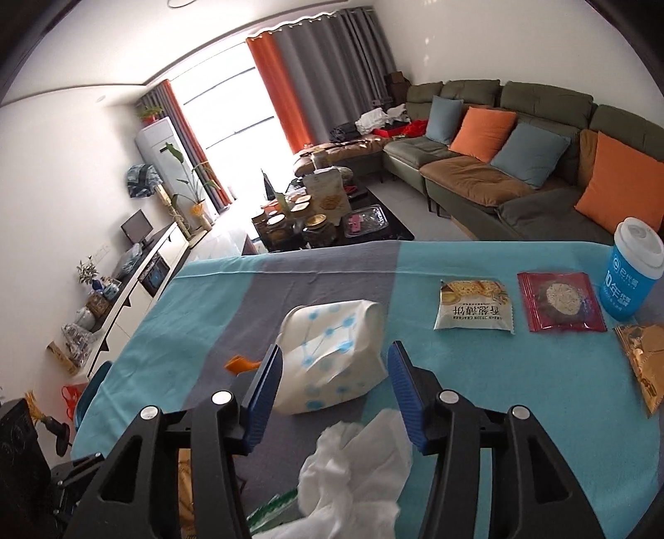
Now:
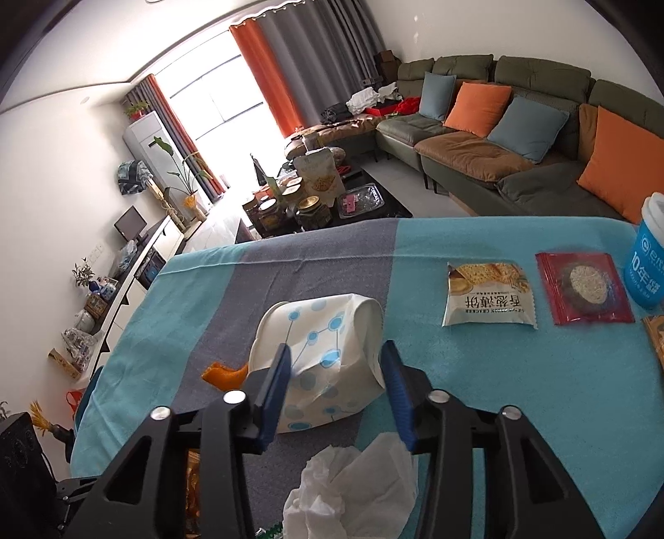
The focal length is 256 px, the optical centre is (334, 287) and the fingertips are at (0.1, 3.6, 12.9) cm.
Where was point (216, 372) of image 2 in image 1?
[240, 363]
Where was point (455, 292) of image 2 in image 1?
[445, 303]
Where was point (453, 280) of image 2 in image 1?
[444, 293]
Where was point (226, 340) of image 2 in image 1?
[246, 338]
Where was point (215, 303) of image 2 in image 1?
[235, 305]
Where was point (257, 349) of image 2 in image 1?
[281, 342]
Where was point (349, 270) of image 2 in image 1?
[358, 283]
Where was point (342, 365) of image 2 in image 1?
[355, 350]
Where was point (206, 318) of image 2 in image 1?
[226, 319]
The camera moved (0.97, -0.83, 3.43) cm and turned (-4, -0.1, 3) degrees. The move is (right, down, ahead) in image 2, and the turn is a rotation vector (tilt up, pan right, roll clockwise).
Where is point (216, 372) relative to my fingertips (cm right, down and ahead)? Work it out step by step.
Match in image 1: (240, 363)
Lens distortion: too large to triangulate
Estimated depth ≈ 15.3 cm
Right of the camera ≈ -8.0 cm
Down from the camera ≈ 5.8 cm
From the fingertips = (right, down, depth) - fingertips = (-8.0, 5.8, 15.3) - (0.1, 3.6, 12.9) = (-8.1, 2.2, 2.4) cm
Would closing now pinch that exact spot? no
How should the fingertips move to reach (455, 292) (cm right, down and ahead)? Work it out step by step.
Match in image 1: (445, 303)
Lens distortion: small
Corrected for the turn = (445, 303) rotated by (4, 0.1, -3) degrees = (446, 279)
Disparity in y = 279 - 292 = -13 px
Pixels from centre = 279 - 287 = -8 px
Depth = (focal length * move down - pixels from centre * move ahead) / disparity = (256 * (-0.83) - (-8) * 3.43) / (-13) = (-212.48 - (-27.44)) / (-13) = -185.04 / (-13) = 14.2 cm
Right of the camera ≈ 7.3 cm
Down from the camera ≈ 0.4 cm
From the fingertips = (right, down, depth) - fingertips = (7.3, 0.4, 14.2) - (0.1, 3.6, 12.9) = (7.2, -3.2, 1.3) cm
Would closing now pinch that exact spot? no
